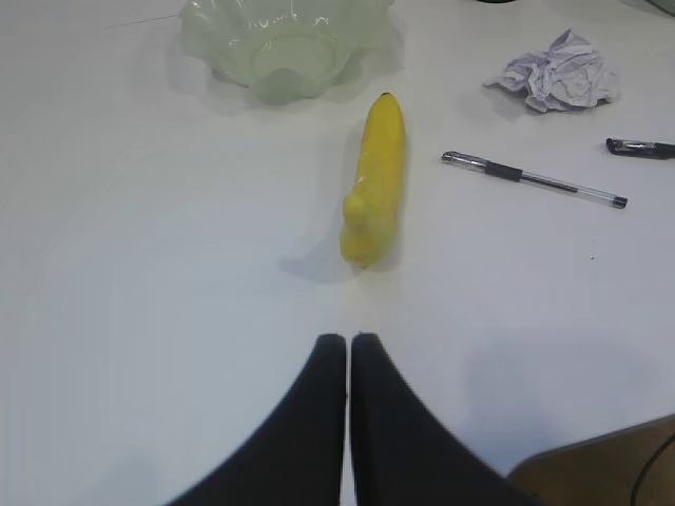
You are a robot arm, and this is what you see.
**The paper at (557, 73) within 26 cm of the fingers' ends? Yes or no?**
no

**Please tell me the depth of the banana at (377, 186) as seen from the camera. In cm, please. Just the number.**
40.5

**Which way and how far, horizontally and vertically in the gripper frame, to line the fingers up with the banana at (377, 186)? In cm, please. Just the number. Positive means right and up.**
(2.6, -3.6)

